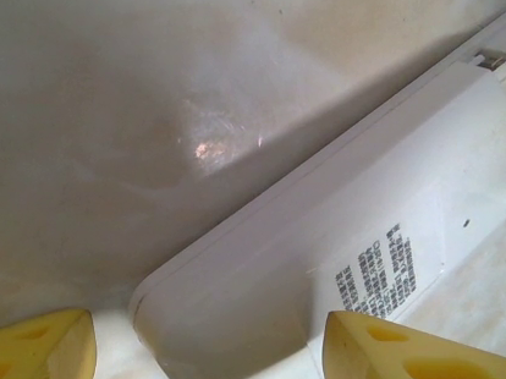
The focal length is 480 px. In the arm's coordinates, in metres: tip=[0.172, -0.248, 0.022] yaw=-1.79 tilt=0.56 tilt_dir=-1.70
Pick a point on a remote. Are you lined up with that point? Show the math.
Remote: at (359, 214)
Going straight down, the gripper lands at: (208, 332)
Offset right in the image ~ 0.031 m
Offset up in the image ~ 0.020 m
Image right, in the arm's axes = (cos(yaw), sin(yaw)) = (cos(-1.79), sin(-1.79)) = (-0.217, -0.976)
Image up, in the arm's axes = (-sin(yaw), cos(yaw)) = (0.976, -0.217)
Move = offset right * image right + offset up * image up = 0.031 * (-0.217, -0.976) + 0.020 * (0.976, -0.217) = (0.013, -0.035) m
Target = tip + move = (0.172, -0.248) + (0.013, -0.035) = (0.185, -0.283) m
Distance to move = sqrt(0.013**2 + (-0.035)**2) = 0.037 m
Lined up (within 0.02 m)? 0.037 >= 0.02, so no
